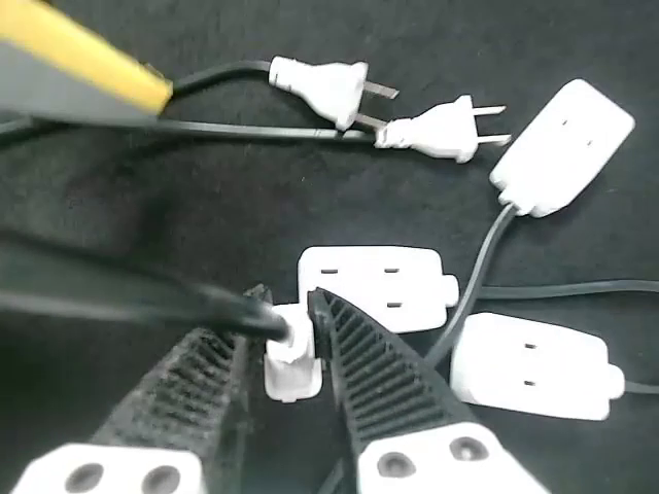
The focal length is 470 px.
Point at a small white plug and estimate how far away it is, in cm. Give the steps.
Position in the image: (443, 133)
Edges: (433, 107), (450, 157)
Apparent size = sqrt((450 - 433)^2 + (157 - 107)^2) = 53 px
Actual size ≈ 2.1 cm
Distance = focal length * actual size / apparent size = 470 * 2.1 / 53 = 18.6 cm
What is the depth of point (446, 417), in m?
0.086
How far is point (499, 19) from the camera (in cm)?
21.4
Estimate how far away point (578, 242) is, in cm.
18.9
